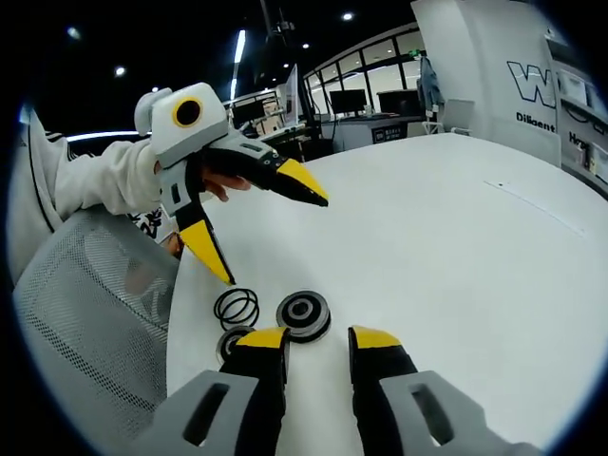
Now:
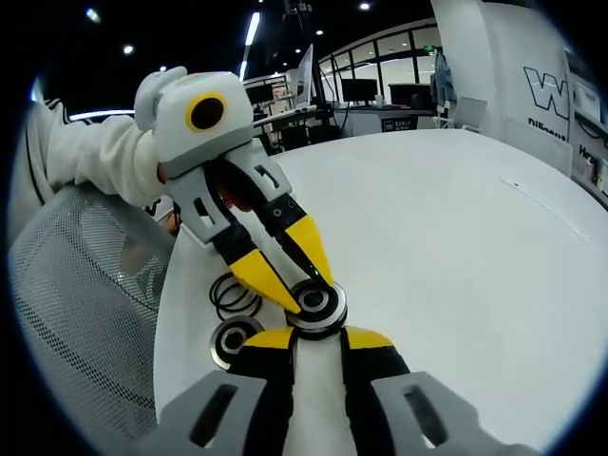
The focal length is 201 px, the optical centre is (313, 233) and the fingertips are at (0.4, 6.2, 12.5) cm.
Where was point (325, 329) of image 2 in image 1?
[312, 334]
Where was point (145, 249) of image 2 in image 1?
[149, 269]
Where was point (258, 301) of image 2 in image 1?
[257, 312]
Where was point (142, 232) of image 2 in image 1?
[144, 253]
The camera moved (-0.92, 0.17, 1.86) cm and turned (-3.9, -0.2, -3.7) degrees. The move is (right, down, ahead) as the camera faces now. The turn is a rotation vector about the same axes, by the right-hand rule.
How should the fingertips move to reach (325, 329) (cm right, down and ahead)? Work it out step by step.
In image 1: (312, 334)
Lens distortion: too large to triangulate
Depth by eye: about 11.0 cm
Right of the camera: about 0.7 cm
Down from the camera: about 5.8 cm
From the fingertips = (right, down, depth) - fingertips = (0.7, 5.8, 11.0) - (0.4, 6.2, 12.5) = (0.3, -0.4, -1.5) cm
If I closed now, would that point be between the fingertips? yes
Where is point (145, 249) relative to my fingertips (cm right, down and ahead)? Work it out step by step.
In image 1: (149, 269)
Lens distortion: too large to triangulate
Depth by eye: about 20.5 cm
Right of the camera: about -23.2 cm
Down from the camera: about 2.2 cm
From the fingertips = (right, down, depth) - fingertips = (-23.2, 2.2, 20.5) - (0.4, 6.2, 12.5) = (-23.6, -4.0, 8.0) cm
If I closed now, would that point be between the fingertips? no
